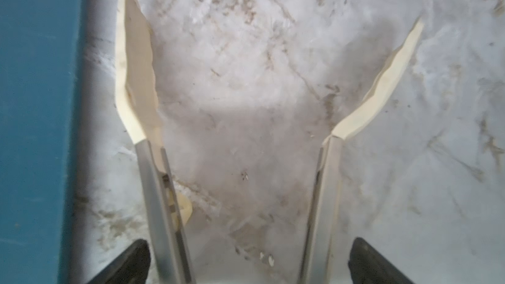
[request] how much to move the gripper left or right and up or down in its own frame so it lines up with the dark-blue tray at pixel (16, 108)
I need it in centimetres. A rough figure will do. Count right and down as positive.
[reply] [-13, -4]
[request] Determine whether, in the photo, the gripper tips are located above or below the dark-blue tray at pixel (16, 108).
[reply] below
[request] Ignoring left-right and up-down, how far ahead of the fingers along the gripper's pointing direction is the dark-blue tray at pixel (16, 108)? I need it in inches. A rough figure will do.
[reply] 2
